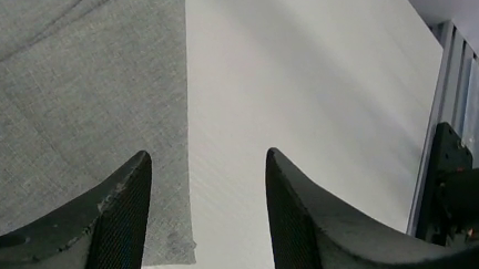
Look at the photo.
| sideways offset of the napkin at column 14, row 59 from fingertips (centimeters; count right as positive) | -11 |
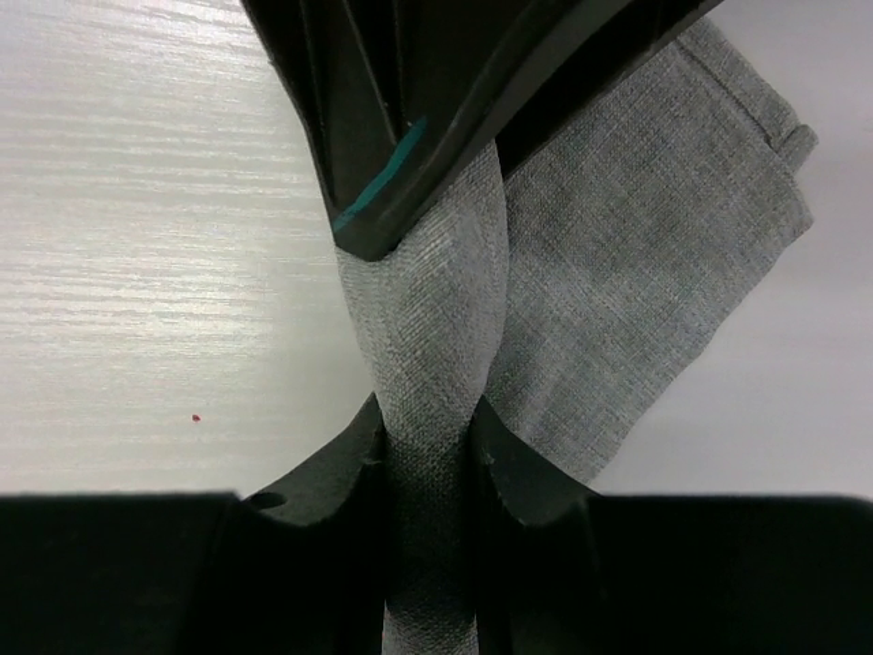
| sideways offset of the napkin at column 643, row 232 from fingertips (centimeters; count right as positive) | +6 |
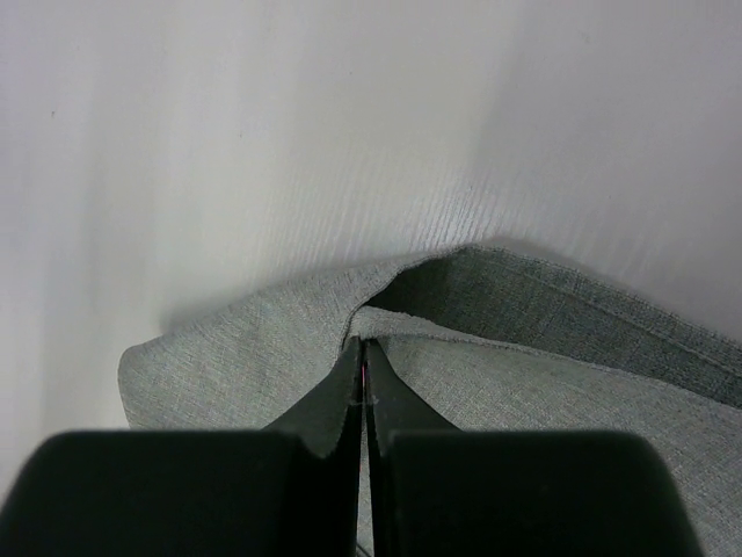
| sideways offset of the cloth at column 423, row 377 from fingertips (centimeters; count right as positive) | +2 |
